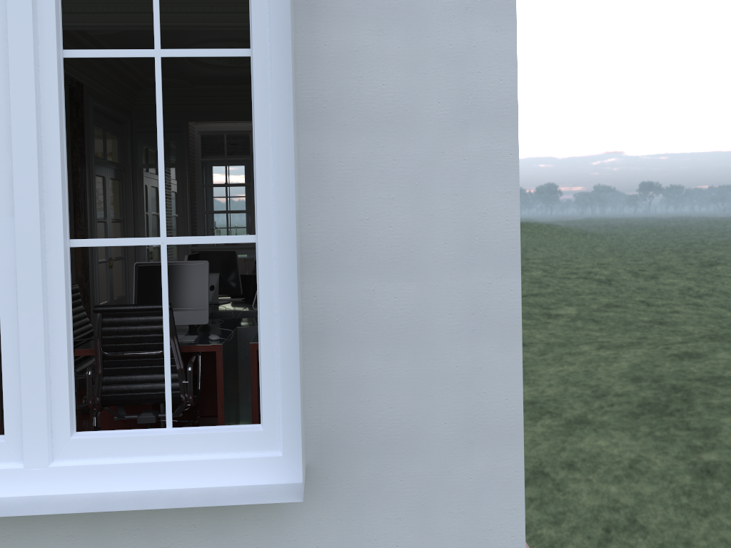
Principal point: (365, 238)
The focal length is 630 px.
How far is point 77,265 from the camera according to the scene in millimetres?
5722

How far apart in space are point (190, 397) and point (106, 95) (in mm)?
3985

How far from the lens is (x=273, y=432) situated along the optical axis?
1.86 meters

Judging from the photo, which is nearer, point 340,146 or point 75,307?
point 340,146

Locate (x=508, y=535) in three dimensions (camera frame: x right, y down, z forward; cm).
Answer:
(46, 96, 204)

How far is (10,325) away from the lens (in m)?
1.81

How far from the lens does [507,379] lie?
79.8 inches

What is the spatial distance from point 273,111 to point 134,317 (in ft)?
6.98

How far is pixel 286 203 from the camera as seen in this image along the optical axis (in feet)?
6.02

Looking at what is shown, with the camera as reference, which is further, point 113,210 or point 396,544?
point 113,210

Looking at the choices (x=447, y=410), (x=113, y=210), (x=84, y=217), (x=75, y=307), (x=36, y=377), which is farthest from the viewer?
(x=113, y=210)

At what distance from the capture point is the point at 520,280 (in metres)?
2.02

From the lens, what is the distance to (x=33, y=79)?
1.78m

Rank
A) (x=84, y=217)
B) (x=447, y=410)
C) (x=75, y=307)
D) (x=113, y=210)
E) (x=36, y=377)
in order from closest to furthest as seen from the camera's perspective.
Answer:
(x=36, y=377) < (x=447, y=410) < (x=75, y=307) < (x=84, y=217) < (x=113, y=210)

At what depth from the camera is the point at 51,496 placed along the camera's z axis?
5.92 feet

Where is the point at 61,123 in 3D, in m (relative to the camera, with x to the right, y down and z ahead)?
(-0.87, -0.33, 1.81)

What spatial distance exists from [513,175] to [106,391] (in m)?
2.72

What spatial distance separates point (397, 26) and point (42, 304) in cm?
134

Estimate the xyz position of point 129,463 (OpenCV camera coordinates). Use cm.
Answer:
(-68, 65, 182)

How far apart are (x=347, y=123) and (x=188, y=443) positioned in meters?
1.07

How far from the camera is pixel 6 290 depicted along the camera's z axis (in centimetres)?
181

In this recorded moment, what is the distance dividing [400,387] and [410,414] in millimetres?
93

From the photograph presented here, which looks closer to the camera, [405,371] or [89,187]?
[405,371]
